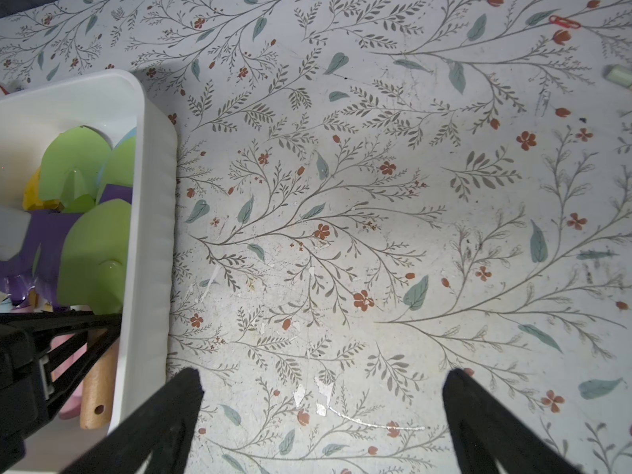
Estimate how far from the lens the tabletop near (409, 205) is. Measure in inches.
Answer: The depth is 10.2 in.
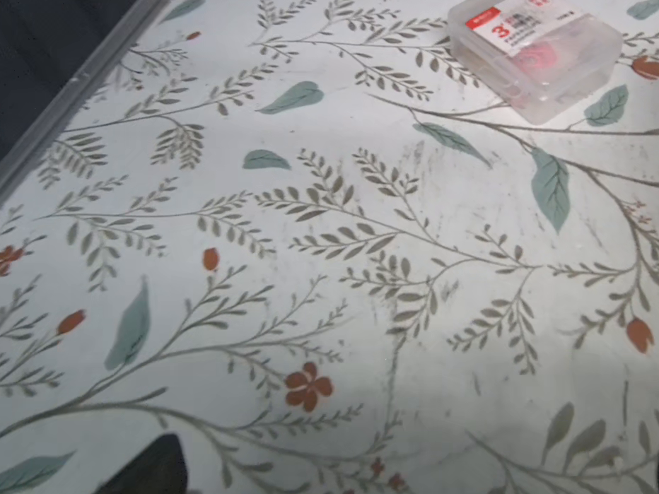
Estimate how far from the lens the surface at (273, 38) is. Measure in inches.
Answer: The depth is 10.4 in.
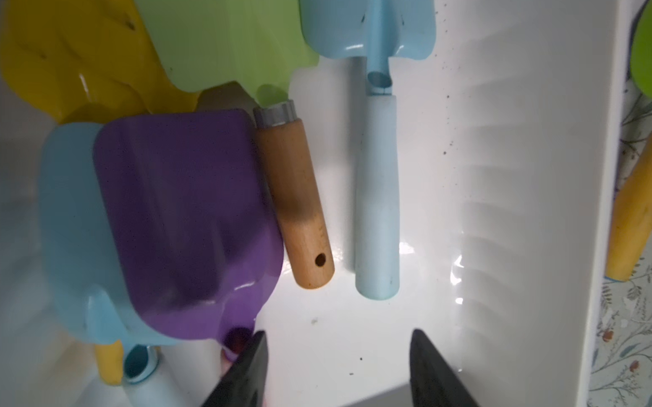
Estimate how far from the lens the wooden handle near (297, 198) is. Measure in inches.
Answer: The depth is 4.9 in.
